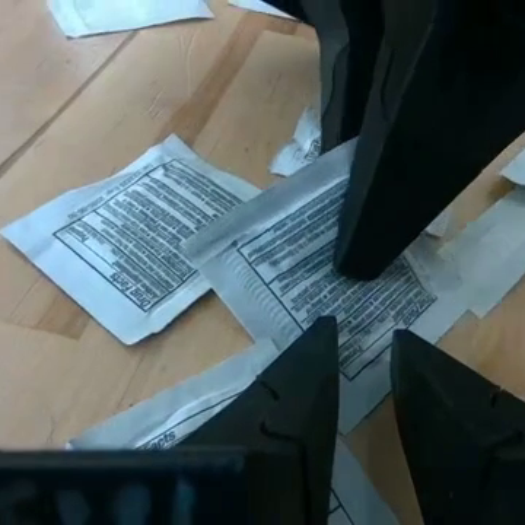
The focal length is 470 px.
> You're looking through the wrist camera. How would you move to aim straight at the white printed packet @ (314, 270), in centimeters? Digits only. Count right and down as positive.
[-1.1, -1.4]
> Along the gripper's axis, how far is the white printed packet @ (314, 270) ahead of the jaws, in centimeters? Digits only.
1.5
